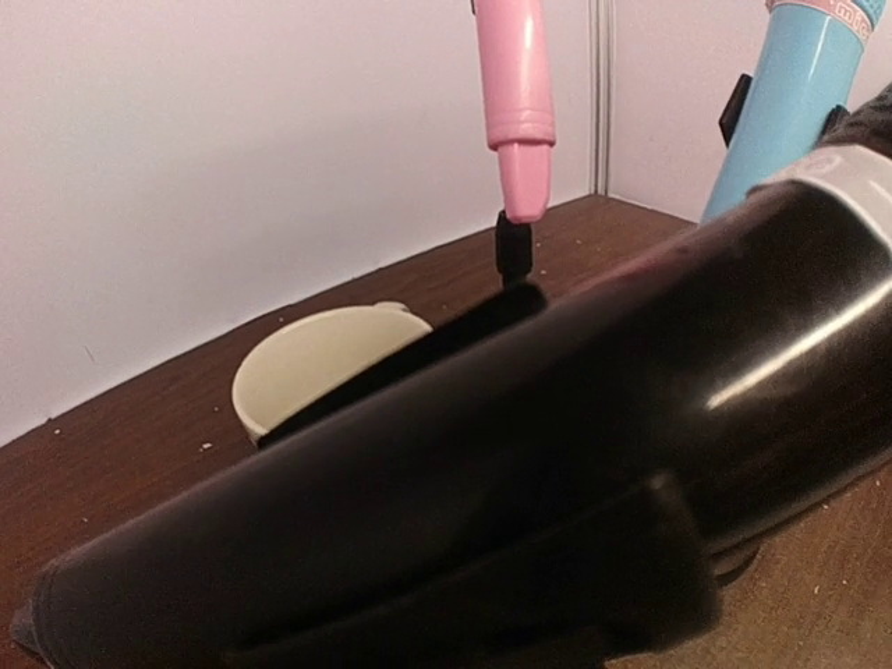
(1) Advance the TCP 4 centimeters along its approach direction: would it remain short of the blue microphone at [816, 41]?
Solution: yes
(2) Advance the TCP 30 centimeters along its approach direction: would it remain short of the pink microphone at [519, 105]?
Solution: no
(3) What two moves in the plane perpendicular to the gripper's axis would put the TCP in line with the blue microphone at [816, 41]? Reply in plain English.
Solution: You'd move 10.9 centimeters to the right and 13.4 centimeters up.
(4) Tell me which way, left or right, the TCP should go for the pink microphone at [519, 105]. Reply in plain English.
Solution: The pink microphone at [519, 105]? right.
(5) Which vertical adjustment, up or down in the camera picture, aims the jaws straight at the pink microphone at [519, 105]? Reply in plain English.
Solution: Should be up.
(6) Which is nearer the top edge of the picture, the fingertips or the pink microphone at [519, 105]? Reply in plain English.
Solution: The pink microphone at [519, 105] is nearer the top of the picture than the fingertips.
